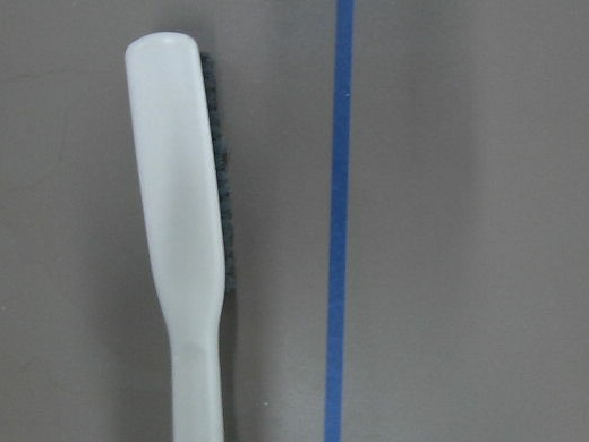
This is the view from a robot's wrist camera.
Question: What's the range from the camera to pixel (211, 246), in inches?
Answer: 10.5 inches

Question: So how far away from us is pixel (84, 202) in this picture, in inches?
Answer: 12.6 inches

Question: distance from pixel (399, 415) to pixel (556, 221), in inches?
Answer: 5.8 inches

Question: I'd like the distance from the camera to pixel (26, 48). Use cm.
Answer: 31.7 centimetres

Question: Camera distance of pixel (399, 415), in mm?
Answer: 318 millimetres

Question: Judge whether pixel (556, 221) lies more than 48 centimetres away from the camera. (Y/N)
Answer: N

